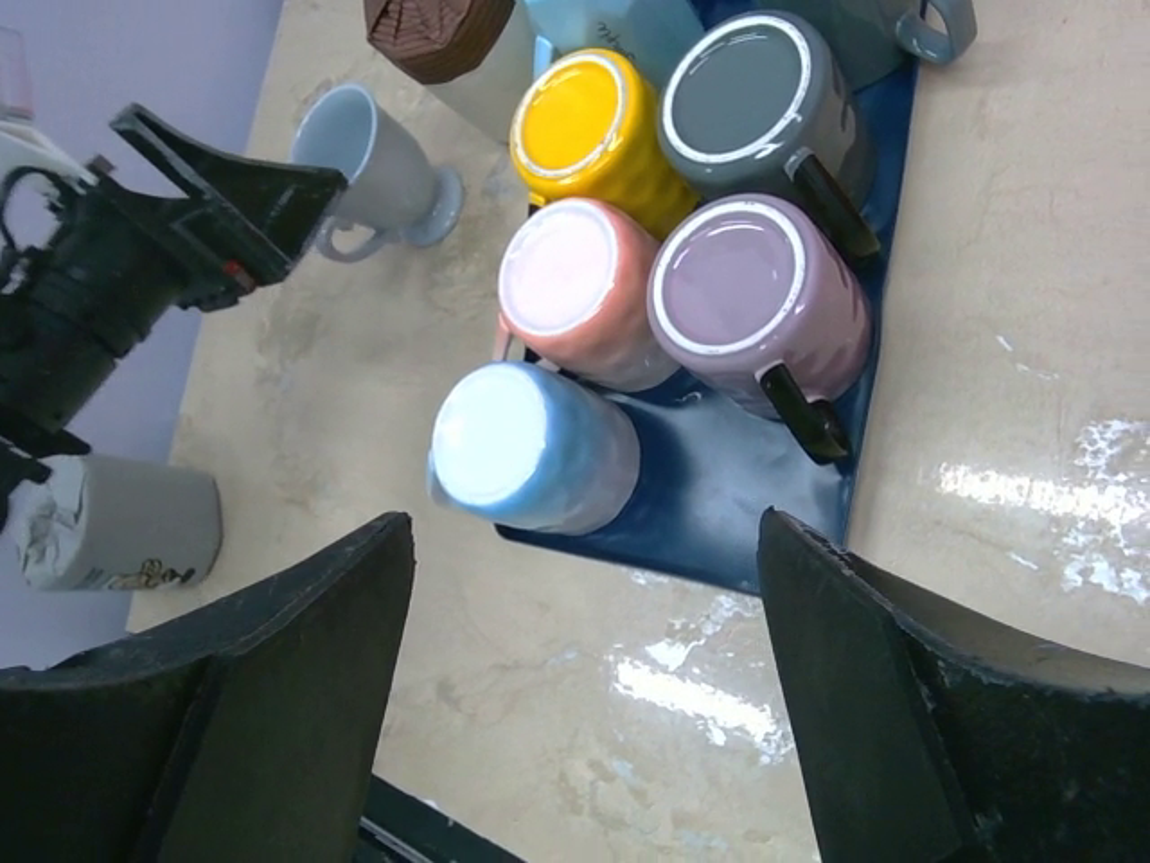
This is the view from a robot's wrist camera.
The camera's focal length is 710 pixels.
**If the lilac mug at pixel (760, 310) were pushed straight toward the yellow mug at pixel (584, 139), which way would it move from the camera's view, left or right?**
Left.

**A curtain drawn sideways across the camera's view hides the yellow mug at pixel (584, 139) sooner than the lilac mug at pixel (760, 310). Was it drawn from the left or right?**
Left.

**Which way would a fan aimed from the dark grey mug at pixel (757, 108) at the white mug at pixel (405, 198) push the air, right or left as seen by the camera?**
Left.

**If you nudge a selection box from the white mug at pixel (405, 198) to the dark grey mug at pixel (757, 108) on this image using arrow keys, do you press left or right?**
Right.

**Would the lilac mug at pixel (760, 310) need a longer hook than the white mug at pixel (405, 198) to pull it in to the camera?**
No.

